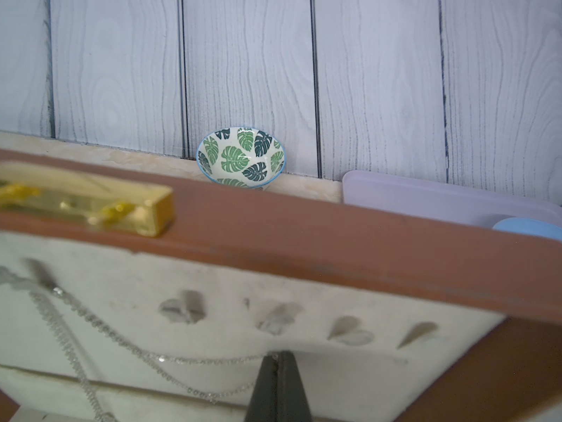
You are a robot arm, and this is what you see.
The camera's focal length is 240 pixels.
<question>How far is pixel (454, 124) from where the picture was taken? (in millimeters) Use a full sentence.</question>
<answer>Along the camera's viewing axis, pixel (454, 124) is 338 mm out.</answer>
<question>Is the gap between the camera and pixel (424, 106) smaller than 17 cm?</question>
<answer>No.</answer>
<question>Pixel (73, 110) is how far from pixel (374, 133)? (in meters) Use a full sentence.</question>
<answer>The distance of pixel (374, 133) from pixel (73, 110) is about 0.457 m.</answer>
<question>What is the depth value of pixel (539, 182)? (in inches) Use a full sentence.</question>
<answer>The z-distance from the camera to pixel (539, 182) is 14.4 in.</answer>
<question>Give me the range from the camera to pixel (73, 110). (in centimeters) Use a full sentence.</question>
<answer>The camera is separated from pixel (73, 110) by 36.1 cm.</answer>
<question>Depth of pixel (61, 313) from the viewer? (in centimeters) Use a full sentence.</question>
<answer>Pixel (61, 313) is at a depth of 8.2 cm.</answer>
